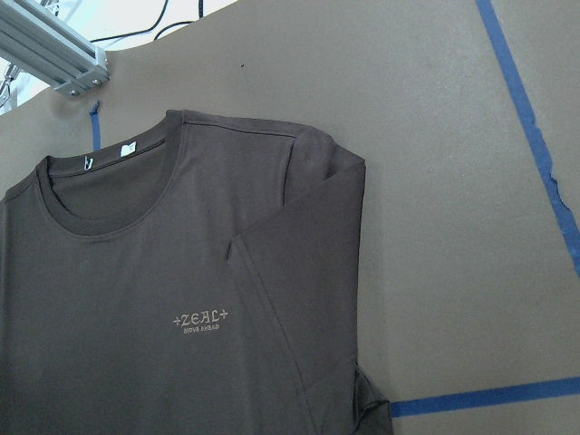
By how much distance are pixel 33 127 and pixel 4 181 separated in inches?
2.93

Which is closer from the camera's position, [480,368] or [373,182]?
[480,368]

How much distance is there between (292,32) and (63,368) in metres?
0.392

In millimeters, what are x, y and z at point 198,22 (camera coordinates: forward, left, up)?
(447, 99, 207)

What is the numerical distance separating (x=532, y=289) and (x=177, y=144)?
32.9 centimetres

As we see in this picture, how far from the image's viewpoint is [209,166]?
0.398 metres

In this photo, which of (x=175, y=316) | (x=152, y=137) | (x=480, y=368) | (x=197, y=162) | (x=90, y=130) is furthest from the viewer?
(x=90, y=130)

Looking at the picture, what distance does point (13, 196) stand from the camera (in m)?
0.490

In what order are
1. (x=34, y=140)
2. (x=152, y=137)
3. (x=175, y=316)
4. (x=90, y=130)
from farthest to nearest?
(x=34, y=140) → (x=90, y=130) → (x=152, y=137) → (x=175, y=316)

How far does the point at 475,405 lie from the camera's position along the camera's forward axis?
278 mm

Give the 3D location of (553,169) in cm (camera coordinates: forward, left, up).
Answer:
(29.2, -18.3, 3.3)

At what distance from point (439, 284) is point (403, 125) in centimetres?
12.9

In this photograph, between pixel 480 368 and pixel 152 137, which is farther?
pixel 152 137

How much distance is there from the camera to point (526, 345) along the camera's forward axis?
275 mm

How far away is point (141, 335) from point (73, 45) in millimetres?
296

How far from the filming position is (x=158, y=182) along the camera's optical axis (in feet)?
1.366

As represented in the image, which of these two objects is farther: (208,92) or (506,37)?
(208,92)

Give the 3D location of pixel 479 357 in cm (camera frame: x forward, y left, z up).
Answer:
(28.3, -12.8, -9.6)

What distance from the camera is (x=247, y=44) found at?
1.368ft

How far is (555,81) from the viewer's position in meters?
0.305

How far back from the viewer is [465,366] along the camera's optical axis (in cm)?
28.5

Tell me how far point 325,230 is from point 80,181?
28.7 centimetres

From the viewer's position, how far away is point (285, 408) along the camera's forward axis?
12.54 inches
